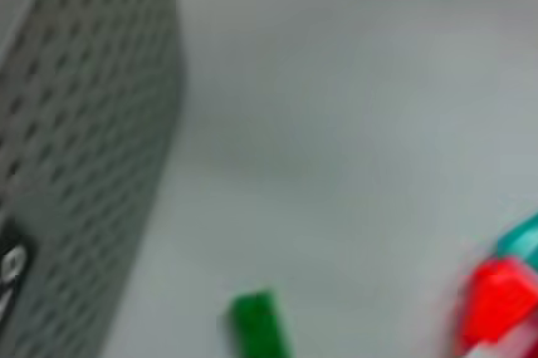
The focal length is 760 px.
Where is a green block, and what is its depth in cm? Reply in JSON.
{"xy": [254, 318], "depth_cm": 28.2}
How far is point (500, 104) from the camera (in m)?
0.33
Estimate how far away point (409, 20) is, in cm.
34.6
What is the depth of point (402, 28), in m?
0.34
